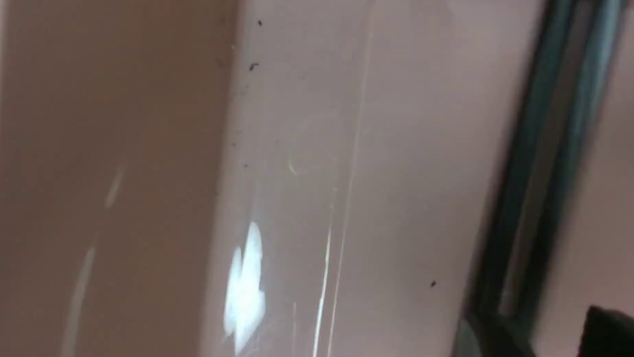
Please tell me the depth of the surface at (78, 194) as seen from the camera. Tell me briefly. That's 11.1 centimeters.
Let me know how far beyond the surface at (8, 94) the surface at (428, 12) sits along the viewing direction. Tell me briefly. That's about 8.8 centimeters.
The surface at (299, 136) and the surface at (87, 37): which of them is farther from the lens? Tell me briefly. It would be the surface at (299, 136).
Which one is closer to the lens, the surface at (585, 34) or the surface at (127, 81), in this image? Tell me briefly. That's the surface at (127, 81).
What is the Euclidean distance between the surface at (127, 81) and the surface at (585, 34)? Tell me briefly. Around 12.4 centimeters, point to point.
